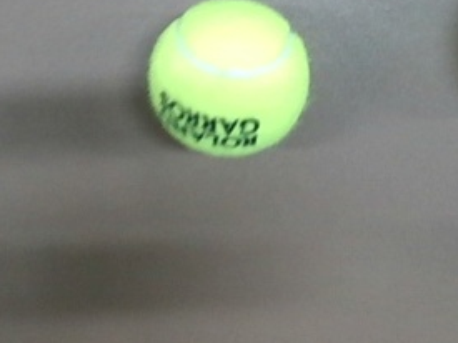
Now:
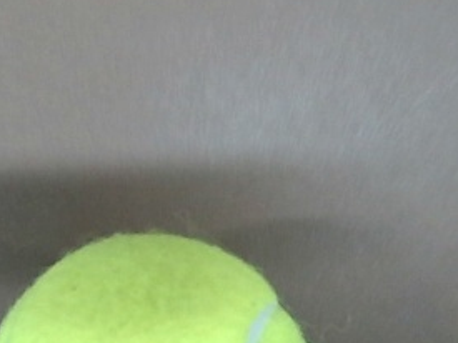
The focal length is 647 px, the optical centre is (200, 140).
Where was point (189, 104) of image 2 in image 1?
out of view
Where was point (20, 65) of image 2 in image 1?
out of view
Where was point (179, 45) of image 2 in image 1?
out of view
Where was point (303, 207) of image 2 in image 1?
out of view
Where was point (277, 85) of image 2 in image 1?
out of view
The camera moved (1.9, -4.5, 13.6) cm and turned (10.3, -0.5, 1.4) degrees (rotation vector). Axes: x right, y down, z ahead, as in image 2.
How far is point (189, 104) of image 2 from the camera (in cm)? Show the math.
Same point in image 1: out of view, so can't triangulate
Depth by eye ≈ 17.5 cm
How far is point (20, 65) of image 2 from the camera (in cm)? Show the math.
Same point in image 1: out of view, so can't triangulate
Depth by eye ≈ 17.6 cm
